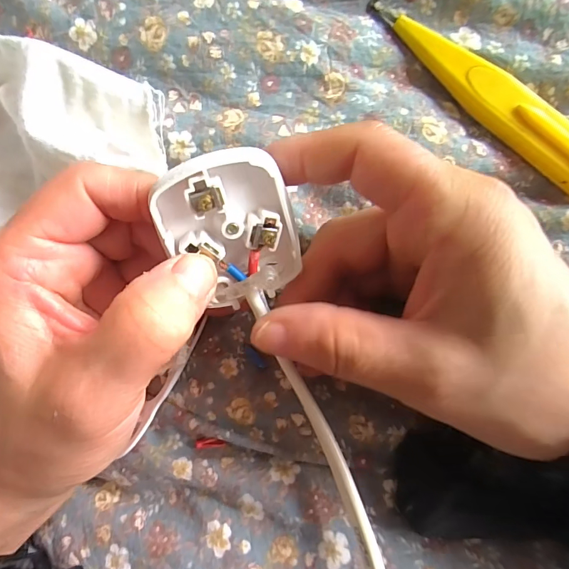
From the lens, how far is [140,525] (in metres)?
0.162

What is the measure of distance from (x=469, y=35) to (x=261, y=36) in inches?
3.61

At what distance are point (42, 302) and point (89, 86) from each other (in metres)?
0.084

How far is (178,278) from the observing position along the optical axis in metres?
0.117

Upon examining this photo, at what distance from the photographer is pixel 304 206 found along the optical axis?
0.556 feet

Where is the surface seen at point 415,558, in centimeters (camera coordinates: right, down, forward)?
(5.0, 10.5, 15.1)

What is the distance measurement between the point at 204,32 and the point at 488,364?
6.54 inches

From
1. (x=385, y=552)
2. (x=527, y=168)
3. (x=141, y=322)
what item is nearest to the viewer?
(x=141, y=322)

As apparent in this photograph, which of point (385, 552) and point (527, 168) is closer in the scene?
point (385, 552)

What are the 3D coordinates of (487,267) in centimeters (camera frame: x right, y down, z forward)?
(5.4, -0.4, 10.5)

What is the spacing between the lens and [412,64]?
6.89 inches

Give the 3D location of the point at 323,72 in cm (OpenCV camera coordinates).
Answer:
(1.6, -9.1, 16.7)

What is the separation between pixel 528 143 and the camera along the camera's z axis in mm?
165

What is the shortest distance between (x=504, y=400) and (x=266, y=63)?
0.508 feet

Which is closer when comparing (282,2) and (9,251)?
(9,251)

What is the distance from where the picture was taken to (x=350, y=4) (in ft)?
0.570

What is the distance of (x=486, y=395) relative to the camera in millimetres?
108

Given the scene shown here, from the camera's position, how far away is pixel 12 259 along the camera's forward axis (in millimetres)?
115

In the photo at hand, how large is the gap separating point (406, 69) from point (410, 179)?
92mm

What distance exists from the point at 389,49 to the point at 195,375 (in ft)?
0.550

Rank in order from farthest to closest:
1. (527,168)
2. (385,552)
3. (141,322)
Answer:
(527,168), (385,552), (141,322)

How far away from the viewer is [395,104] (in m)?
0.167

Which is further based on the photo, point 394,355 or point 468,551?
point 468,551
